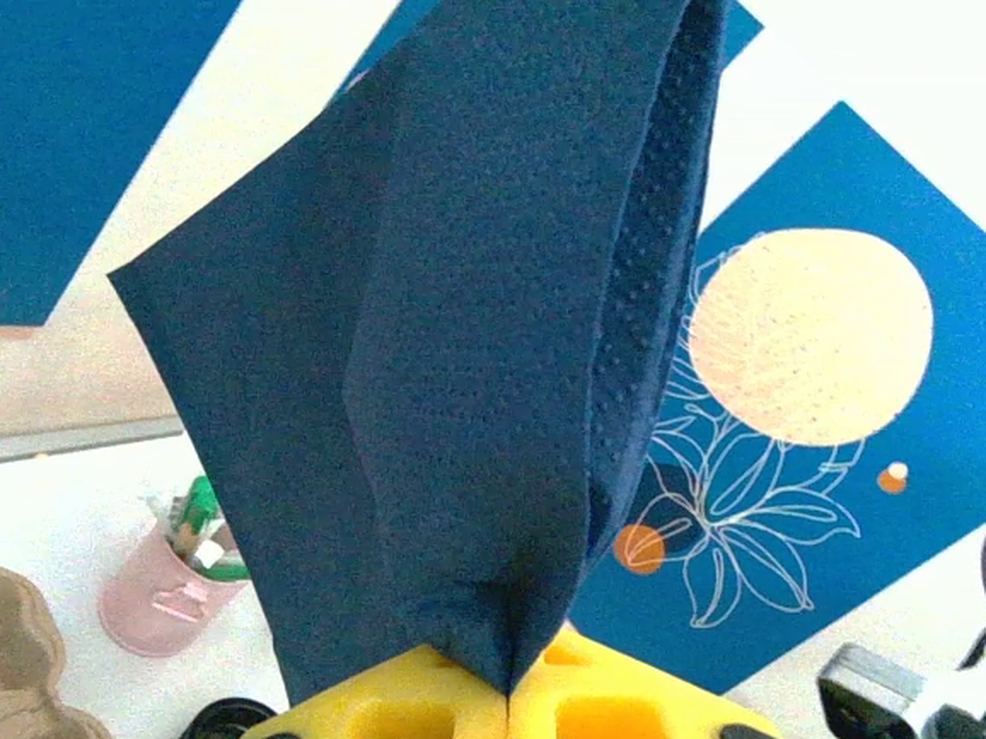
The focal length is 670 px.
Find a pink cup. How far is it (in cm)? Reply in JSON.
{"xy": [159, 605], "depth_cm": 53.2}
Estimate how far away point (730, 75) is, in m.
0.719
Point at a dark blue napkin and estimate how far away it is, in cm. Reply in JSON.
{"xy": [408, 333], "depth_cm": 8.2}
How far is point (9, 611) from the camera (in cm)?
45.3
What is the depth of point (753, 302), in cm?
73.3
